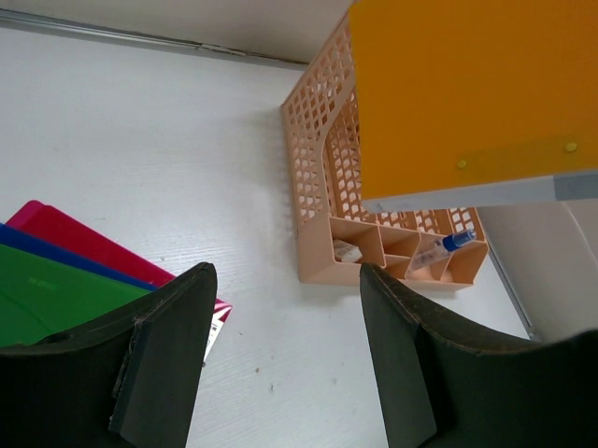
which one closer to camera, the spot at (218,362) or the spot at (108,338)?
a. the spot at (218,362) b. the spot at (108,338)
Answer: b
Camera distance of the spot at (175,388)?
a. 8.4 inches b. 4.0 inches c. 0.9 inches d. 1.9 inches
Answer: b
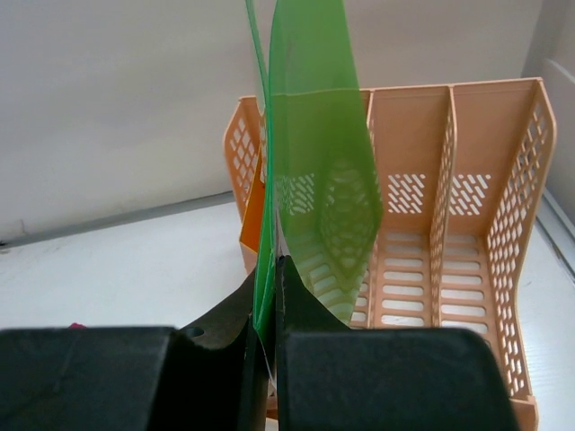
which one closer to camera, the spot at (247,339) or the spot at (481,159)?
a. the spot at (247,339) b. the spot at (481,159)
Answer: a
Camera distance of the spot at (188,254)?
a. 26.0 inches b. 42.8 inches
Answer: a
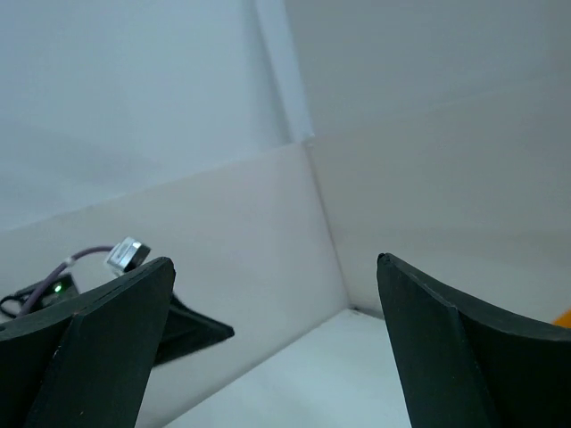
which one closer to camera, the spot at (211,371) or the spot at (386,377)?
a. the spot at (386,377) b. the spot at (211,371)
Answer: a
Camera distance of the spot at (230,215)?
a. 38.1 inches b. 21.5 inches c. 67.5 inches
Answer: a
